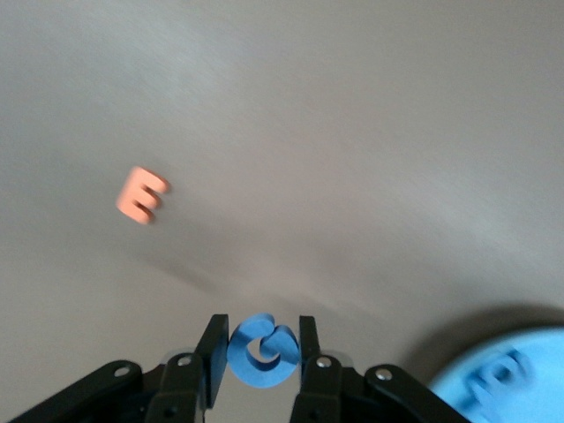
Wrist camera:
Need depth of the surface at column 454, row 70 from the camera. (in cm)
20.8 centimetres.
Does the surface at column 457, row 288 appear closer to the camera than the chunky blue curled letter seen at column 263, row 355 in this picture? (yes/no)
No.
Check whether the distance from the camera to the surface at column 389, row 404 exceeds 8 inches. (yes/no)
No.
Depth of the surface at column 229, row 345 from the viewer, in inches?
6.1 inches.
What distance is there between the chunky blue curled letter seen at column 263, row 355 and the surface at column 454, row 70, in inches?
7.8 inches.
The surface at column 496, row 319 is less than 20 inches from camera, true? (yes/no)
Yes.
